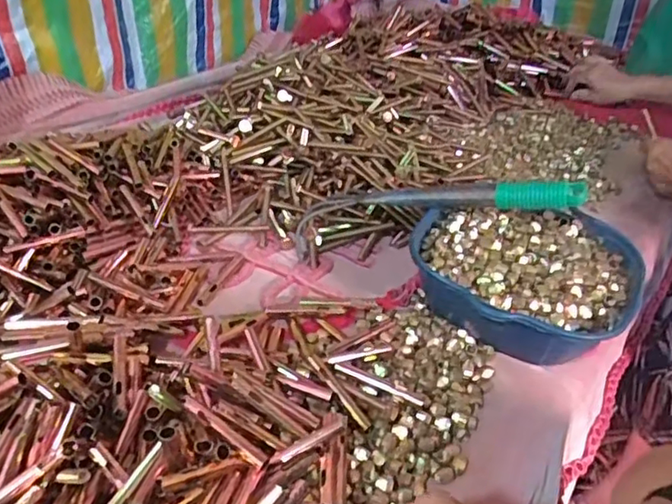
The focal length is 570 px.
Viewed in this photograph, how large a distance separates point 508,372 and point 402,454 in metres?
0.159

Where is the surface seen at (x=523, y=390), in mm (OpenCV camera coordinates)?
(182, 134, 557)

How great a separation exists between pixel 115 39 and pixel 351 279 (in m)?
0.704

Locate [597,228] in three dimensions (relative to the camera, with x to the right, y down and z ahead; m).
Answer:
(0.298, -0.026, 0.654)

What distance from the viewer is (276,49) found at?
136.1 cm

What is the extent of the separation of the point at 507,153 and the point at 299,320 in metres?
0.540

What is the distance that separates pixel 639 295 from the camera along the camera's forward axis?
22.75 inches

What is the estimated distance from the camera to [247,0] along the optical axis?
4.176ft

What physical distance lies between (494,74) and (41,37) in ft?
2.745

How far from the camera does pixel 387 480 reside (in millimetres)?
449

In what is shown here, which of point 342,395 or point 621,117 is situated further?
point 621,117

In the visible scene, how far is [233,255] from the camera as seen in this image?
69.6 cm

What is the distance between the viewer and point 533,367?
1.888 feet

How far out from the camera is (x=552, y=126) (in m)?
1.039

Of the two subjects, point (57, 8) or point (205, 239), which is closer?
point (205, 239)

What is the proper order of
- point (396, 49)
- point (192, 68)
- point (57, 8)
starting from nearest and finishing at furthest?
point (57, 8) → point (396, 49) → point (192, 68)

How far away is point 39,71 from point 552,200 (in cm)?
85.3

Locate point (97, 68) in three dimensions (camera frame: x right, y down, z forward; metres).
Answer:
(-0.434, -0.335, 1.047)

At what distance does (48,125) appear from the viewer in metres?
0.939

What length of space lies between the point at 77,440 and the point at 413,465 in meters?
0.256

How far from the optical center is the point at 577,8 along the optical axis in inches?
51.66

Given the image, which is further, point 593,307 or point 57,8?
point 57,8

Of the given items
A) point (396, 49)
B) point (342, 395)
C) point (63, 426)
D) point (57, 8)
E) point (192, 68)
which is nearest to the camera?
point (63, 426)
